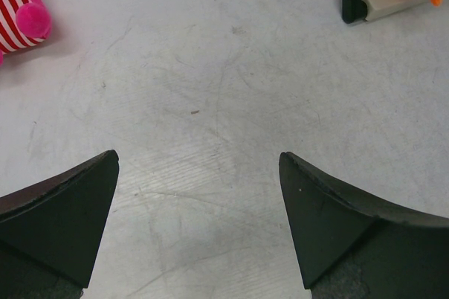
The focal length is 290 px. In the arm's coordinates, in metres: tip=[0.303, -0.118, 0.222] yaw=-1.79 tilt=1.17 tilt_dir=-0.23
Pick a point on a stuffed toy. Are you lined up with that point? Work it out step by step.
Stuffed toy: at (12, 19)
Going straight down, the gripper lands at: (202, 187)
Offset right in the image ≈ -0.223 m
Offset up in the image ≈ 0.181 m
Image right, in the arm's axes = (cos(yaw), sin(yaw)) = (cos(-1.79), sin(-1.79)) = (-0.217, -0.976)
Image up, in the arm's axes = (-sin(yaw), cos(yaw)) = (0.976, -0.217)
Move = offset right × image right + offset up × image up = -0.223 × (-0.217, -0.976) + 0.181 × (0.976, -0.217) = (0.225, 0.178) m
New position = tip + move = (0.303, -0.118) + (0.225, 0.178) = (0.528, 0.060) m
Distance to move = √(0.225² + 0.178²) = 0.287 m
Lined up (within 0.02 m)? 0.287 ≥ 0.02, so no
